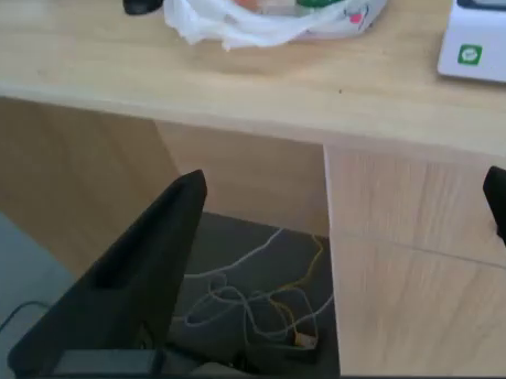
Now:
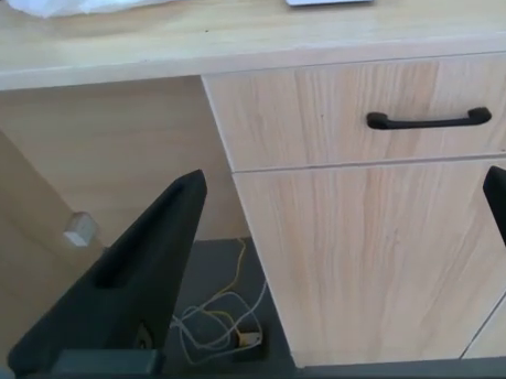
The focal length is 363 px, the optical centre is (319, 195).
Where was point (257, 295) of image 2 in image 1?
[322, 302]
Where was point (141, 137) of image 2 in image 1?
hidden
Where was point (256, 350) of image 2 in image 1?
[308, 354]
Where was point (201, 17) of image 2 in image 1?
[338, 69]
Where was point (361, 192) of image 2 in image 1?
[463, 279]
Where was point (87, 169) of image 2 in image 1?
[200, 144]
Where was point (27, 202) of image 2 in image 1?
[147, 162]
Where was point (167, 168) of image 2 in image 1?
[268, 159]
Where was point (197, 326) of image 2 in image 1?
[260, 313]
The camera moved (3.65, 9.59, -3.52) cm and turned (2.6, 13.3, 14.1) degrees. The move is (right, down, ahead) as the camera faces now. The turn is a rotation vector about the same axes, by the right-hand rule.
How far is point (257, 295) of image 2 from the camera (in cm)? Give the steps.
In image 1: (322, 302)
Lens distortion: small
Without the rotation = (322, 302) rotated by (-2.6, -13.3, -14.1) degrees = (266, 328)
Shift in y = 328 - 295 = 33 px
Pixels from centre = 328 - 195 = 133 px
Depth = (focal length * move down - pixels from centre * move ahead) / shift = (363 * 9.59 - 133 * (-3.52)) / 33 = (3481.17 - (-468.16)) / 33 = 3949.33 / 33 = 119.7 cm
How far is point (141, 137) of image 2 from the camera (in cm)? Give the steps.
In image 1: hidden, so can't triangulate
Depth ≈ 100.1 cm
